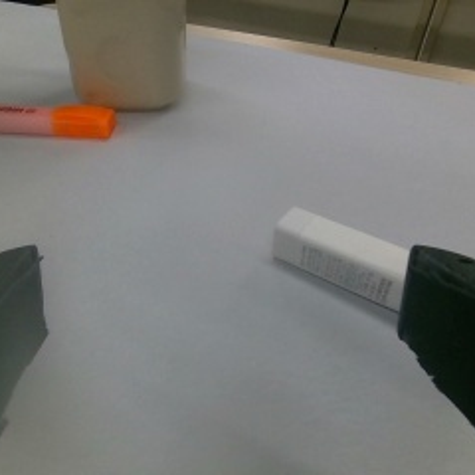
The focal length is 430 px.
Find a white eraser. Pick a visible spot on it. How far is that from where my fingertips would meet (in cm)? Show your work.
Where the fingertips would meet: pixel (217, 270), depth ≈ 11.2 cm
White eraser: pixel (341, 260), depth ≈ 17.7 cm
Forward = object depth - fingertip depth = 17.7 - 11.2 = 6.5 cm
Right of the fingertips ≈ 5.6 cm
Down from the fingertips ≈ 0.1 cm
Total distance = √(forward² + right² + down²) = √(6.5² + 5.6² + 0.1²) = 8.6 cm
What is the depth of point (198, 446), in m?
0.139
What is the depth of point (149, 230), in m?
0.220
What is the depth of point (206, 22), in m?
1.559
